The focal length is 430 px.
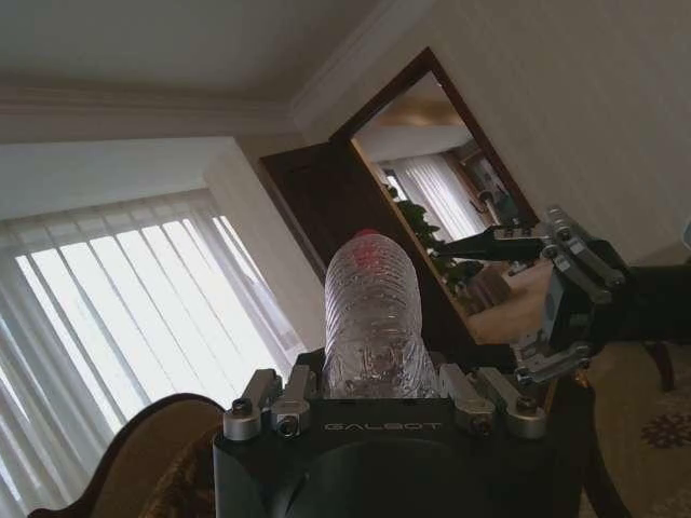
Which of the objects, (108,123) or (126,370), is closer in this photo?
(108,123)

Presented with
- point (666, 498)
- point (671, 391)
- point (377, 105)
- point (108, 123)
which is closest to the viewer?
point (666, 498)

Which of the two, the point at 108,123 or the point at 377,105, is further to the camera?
the point at 377,105

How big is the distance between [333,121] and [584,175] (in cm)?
164.2

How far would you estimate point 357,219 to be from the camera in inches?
108.57

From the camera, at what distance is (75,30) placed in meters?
1.63

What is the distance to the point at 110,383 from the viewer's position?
2.31 meters

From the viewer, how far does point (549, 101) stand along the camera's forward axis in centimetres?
231.9

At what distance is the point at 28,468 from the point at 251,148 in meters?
1.99

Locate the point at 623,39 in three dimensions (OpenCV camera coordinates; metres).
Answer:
(1.349, -1.096, 2.073)

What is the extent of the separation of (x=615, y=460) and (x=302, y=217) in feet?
6.10

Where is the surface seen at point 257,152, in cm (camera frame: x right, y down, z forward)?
(-56.7, -69.5, 267.1)

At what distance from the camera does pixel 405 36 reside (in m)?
2.59

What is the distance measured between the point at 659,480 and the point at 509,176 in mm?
1669

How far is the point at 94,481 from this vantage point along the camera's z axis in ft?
5.14

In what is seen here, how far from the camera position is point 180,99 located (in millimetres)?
2347

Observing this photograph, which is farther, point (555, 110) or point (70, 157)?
point (555, 110)

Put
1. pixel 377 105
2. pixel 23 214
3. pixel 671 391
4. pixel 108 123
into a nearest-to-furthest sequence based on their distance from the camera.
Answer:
pixel 671 391
pixel 108 123
pixel 23 214
pixel 377 105

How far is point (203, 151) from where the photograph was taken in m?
2.56

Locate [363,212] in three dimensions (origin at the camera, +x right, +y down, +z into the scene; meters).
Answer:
(0.102, -0.338, 2.817)

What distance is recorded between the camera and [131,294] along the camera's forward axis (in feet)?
8.60

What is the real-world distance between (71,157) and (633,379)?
2.79 meters

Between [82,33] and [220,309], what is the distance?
72.47 inches
